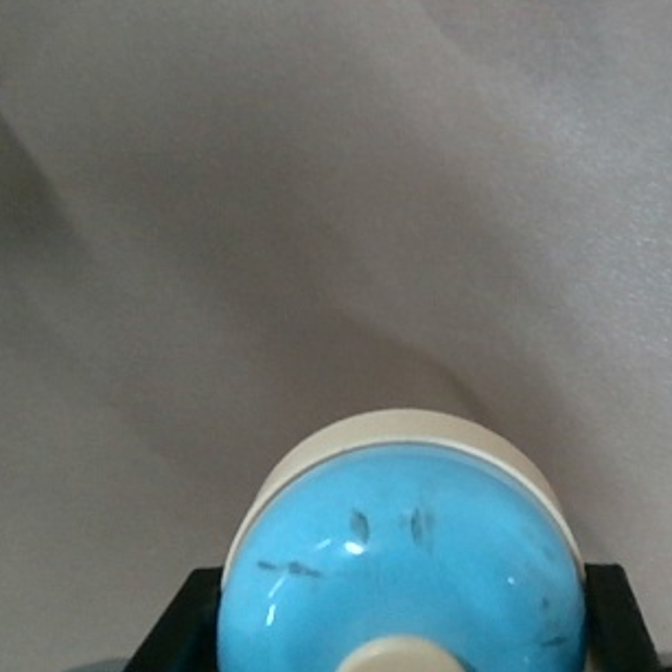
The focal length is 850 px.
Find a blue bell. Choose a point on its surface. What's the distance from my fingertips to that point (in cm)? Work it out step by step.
Where the fingertips would meet: at (406, 600), depth ≈ 16.4 cm
Blue bell: at (399, 640), depth ≈ 11.6 cm
Forward = object depth - fingertip depth = 11.6 - 16.4 = -4.8 cm
Right of the fingertips ≈ 0.2 cm
Down from the fingertips ≈ -1.2 cm
Distance = √(forward² + right² + down²) = √((-4.8)² + 0.2² + (-1.2)²) = 5.0 cm
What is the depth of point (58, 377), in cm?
18.9
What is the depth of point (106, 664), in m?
0.188
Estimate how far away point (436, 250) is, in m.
0.186
